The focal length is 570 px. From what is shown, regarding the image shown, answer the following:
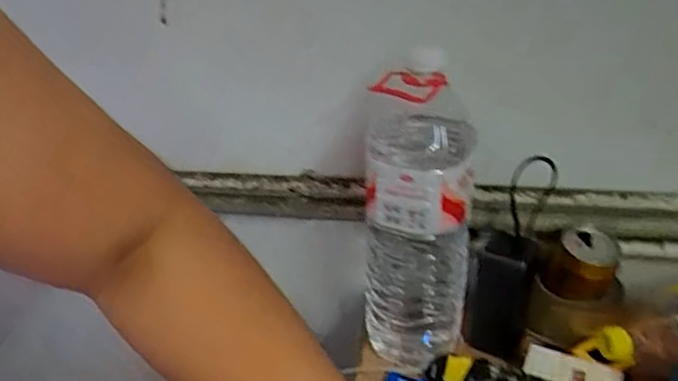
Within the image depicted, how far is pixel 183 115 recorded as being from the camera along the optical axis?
71.3 centimetres

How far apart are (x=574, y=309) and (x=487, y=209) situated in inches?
5.81

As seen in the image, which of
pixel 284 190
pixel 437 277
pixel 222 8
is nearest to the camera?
pixel 437 277

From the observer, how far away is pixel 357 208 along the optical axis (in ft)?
2.186

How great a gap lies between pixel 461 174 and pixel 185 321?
274 mm

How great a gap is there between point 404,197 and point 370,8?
17.2 centimetres

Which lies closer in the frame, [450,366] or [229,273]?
[229,273]

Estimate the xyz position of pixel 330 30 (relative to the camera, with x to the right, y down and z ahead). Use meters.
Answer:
(-0.008, -0.155, 0.557)

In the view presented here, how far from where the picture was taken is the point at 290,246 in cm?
76.4

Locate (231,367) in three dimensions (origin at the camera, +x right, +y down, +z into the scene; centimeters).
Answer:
(-6.1, 10.0, 32.4)

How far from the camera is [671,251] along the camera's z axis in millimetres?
663

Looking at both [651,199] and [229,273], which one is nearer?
[229,273]

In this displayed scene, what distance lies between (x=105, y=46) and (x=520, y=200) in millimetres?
519

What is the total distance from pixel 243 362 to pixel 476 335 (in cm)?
45.9

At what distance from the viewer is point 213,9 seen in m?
0.613

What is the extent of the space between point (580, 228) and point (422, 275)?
0.686 ft

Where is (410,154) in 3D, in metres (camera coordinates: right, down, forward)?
(0.063, -0.032, 0.509)

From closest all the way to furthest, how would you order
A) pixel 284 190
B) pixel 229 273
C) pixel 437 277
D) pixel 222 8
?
pixel 229 273
pixel 437 277
pixel 222 8
pixel 284 190

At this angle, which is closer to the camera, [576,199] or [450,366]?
[450,366]

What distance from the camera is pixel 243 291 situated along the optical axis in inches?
14.02

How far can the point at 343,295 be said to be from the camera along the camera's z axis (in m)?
0.763

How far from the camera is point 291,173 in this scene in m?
0.711

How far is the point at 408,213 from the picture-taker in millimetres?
516
